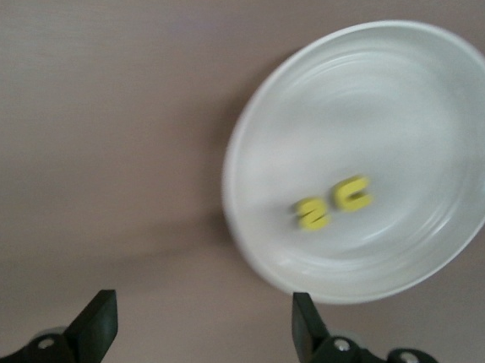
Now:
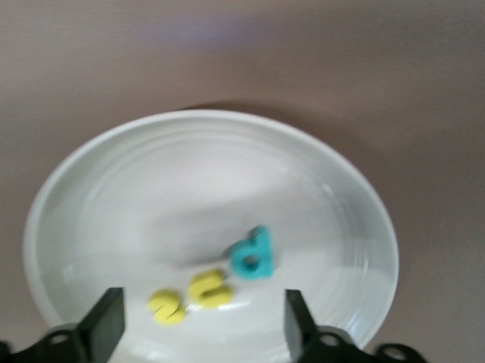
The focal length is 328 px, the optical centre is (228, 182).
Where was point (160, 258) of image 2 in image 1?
[316, 166]
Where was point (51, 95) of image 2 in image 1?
[259, 17]
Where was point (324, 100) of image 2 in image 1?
[457, 34]
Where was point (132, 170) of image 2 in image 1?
[318, 79]
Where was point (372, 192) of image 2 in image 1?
out of view
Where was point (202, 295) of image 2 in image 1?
[350, 197]
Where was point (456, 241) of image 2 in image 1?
out of view
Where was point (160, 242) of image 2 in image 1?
[320, 150]
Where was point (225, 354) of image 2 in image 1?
[350, 265]
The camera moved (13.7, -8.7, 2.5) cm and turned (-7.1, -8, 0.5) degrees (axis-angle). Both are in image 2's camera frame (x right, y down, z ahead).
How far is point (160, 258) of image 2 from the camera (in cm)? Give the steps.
Match in image 1: (316, 166)
Lens distortion: small
With the camera's turn undone = (316, 166) rotated by (7.1, 8, -0.5) degrees = (369, 122)
Parallax in x = 369 − 160 = 209 px
Pixels from centre = 369 − 228 = 141 px
Depth = (focal length × move right − pixels from centre × move ahead) ÷ parallax = (328 × 13.7 − 141 × 2.5) ÷ 209 = (4493.6 − 352.5) ÷ 209 = 4141.1 ÷ 209 = 19.8 cm
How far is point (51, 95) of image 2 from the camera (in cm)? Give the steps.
Match in image 1: (259, 17)
Lens distortion: small
With the camera's turn undone = (259, 17) rotated by (7.1, 8, -0.5) degrees = (309, -43)
Parallax in x = 309 − 51 = 258 px
Pixels from centre = 309 − 228 = 81 px
Depth = (focal length × move right − pixels from centre × move ahead) ÷ parallax = (328 × 13.7 − 81 × 2.5) ÷ 258 = (4493.6 − 202.5) ÷ 258 = 4291.1 ÷ 258 = 16.6 cm
